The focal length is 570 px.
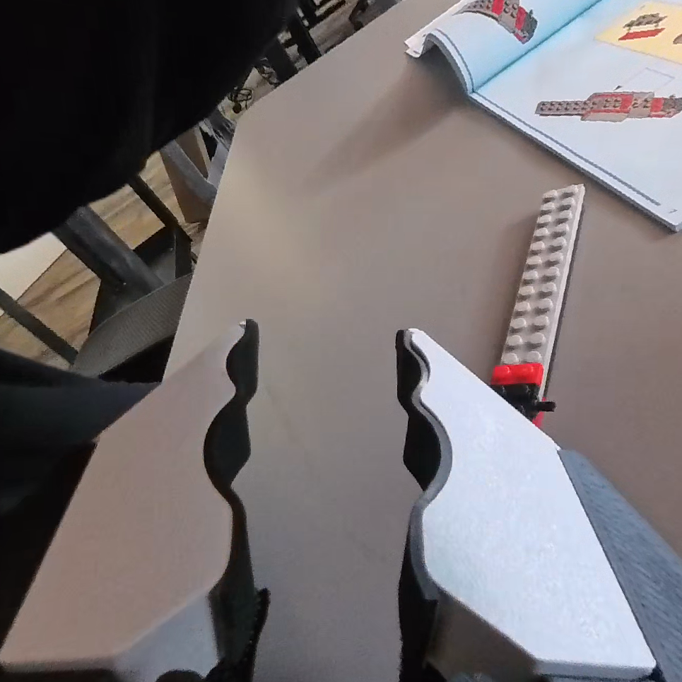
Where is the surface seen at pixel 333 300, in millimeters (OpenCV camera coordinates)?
(-5, -17, 301)

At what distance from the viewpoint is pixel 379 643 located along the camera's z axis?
0.16 meters

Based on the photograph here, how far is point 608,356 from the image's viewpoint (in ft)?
0.62

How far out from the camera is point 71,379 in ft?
0.74

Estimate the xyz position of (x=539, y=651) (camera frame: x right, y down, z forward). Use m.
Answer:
(0.022, 0.036, 0.062)

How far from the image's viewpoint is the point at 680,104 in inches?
9.95

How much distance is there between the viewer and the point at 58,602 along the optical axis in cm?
6.5

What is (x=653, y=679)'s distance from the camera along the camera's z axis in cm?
6.1

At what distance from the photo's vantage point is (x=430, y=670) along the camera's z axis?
147 mm

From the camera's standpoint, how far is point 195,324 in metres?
0.37

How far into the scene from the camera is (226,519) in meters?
0.08
